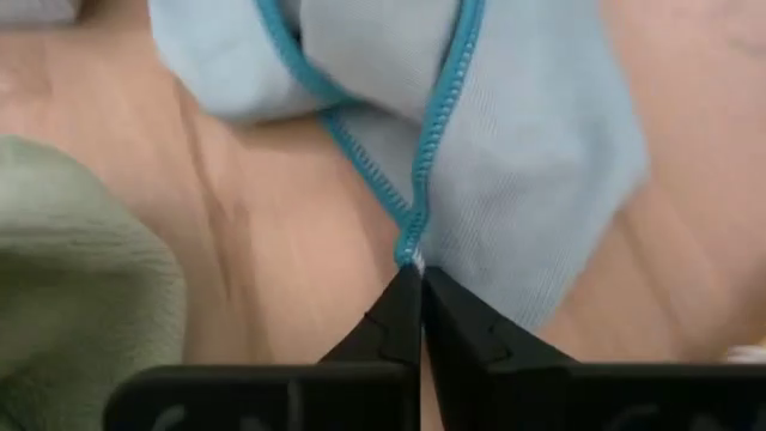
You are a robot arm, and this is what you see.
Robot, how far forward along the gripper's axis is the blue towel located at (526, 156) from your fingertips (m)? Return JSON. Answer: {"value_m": 0.007}
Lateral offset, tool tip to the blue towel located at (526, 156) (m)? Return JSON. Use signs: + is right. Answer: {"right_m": 0.027}
